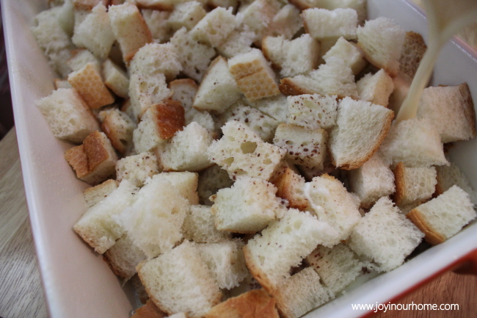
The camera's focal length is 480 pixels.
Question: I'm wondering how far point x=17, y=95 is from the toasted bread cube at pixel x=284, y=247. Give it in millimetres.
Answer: 140 mm

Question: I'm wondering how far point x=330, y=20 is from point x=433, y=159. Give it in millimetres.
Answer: 91 mm

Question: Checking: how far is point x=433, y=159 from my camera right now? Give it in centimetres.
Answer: 22.3 cm

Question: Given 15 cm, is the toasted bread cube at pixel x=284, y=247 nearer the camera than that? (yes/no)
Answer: No

